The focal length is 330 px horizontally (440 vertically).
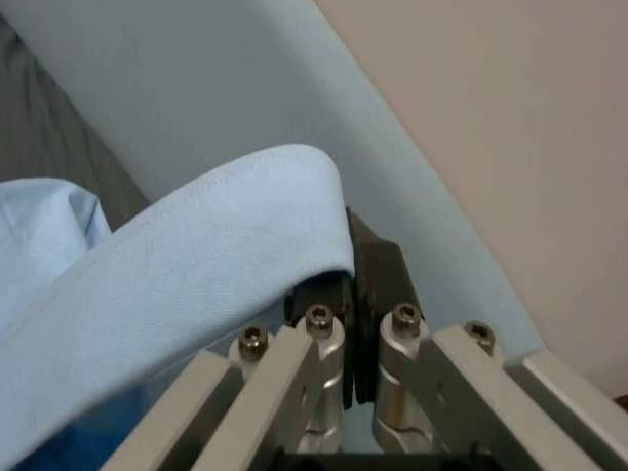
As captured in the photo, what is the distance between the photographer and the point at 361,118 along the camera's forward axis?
1.581 feet

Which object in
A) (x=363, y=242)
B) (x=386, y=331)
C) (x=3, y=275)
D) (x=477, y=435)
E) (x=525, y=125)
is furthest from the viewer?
(x=525, y=125)

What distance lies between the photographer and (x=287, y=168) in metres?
0.12

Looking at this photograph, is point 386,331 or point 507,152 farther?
point 507,152

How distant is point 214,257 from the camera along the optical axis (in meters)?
0.11

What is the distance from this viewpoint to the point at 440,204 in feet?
1.67

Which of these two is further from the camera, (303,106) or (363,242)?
(303,106)

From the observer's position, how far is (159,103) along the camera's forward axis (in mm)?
544

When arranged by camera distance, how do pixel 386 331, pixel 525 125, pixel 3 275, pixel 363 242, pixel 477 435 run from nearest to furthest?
pixel 477 435
pixel 386 331
pixel 363 242
pixel 3 275
pixel 525 125

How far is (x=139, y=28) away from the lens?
0.52m

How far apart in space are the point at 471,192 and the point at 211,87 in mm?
421

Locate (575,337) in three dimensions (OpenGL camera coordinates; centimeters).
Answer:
(41.8, -12.2, -53.2)

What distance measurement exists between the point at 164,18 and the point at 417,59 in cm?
38.2

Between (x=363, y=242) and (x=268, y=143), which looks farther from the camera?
(x=268, y=143)

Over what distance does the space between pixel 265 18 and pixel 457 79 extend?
281 mm

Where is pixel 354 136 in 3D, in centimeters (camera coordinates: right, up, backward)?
(5.7, 10.4, -47.3)

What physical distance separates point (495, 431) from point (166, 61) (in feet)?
1.90

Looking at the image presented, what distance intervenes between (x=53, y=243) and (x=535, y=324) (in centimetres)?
70.3

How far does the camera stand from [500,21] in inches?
17.34

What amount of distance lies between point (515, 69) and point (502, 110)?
1.65 inches

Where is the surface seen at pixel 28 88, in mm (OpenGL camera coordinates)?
(-485, 187, -552)

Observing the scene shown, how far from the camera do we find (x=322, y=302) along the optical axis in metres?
0.10

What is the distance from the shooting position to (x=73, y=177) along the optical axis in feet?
1.74
